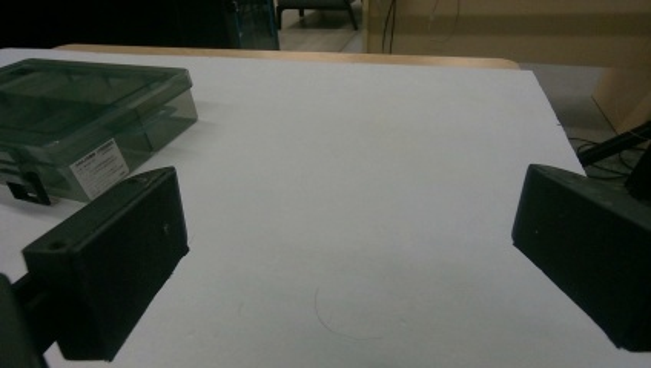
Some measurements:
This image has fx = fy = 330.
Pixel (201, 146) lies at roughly 27.6 centimeters from the camera.
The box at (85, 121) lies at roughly 21.3 centimeters from the camera.
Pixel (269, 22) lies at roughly 206.3 centimeters from the camera.
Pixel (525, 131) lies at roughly 26.2 centimeters from the camera.
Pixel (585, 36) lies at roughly 123.4 centimeters from the camera.
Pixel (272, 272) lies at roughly 17.0 centimeters from the camera.
